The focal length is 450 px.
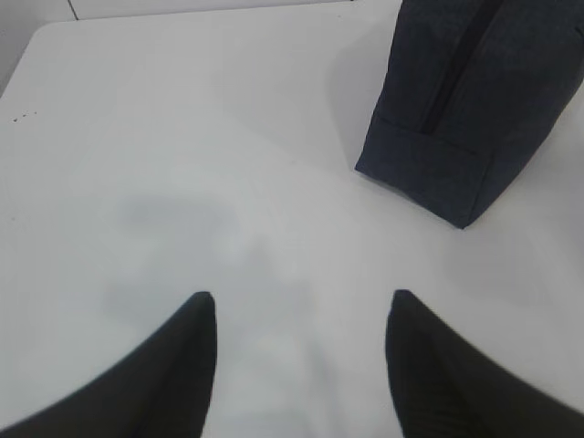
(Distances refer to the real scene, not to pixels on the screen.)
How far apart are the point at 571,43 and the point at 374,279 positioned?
0.180 meters

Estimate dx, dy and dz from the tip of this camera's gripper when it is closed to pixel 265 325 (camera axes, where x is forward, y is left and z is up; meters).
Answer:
(0.172, 0.021, -0.045)

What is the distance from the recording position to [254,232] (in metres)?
0.338

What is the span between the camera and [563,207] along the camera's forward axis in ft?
1.172

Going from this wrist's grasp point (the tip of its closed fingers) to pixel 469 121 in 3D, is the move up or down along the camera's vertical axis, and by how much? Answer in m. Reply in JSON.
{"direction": "up", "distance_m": 0.083}

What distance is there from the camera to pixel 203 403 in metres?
0.106

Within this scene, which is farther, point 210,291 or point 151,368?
point 210,291

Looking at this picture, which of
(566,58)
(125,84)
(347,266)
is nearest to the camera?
(566,58)

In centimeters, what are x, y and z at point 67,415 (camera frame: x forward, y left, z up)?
(6.5, 3.3, -3.0)

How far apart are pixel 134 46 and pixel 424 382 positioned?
1.634ft

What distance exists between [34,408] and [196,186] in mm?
184

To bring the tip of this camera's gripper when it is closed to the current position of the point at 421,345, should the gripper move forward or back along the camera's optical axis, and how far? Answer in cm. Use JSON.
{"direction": "back", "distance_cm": 2.9}

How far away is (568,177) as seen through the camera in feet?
1.239

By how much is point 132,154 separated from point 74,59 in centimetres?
16.9

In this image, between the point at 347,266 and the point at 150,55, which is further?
the point at 150,55

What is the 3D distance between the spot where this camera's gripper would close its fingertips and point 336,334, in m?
0.178

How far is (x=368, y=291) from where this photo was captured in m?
0.308

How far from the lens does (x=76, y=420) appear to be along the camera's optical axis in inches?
2.53

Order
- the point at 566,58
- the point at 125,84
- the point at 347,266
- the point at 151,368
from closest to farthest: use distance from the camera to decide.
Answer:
the point at 151,368
the point at 566,58
the point at 347,266
the point at 125,84

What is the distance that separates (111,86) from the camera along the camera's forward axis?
1.481 feet

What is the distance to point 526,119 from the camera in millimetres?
259

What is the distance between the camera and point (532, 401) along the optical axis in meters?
0.071

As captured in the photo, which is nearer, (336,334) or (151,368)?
(151,368)

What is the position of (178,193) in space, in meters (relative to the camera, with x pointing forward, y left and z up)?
(0.362, 0.094, 0.010)

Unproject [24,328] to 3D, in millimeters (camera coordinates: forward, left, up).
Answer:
(292, 175, -79)

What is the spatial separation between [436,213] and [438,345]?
261 mm

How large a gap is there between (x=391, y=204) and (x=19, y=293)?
0.904 ft
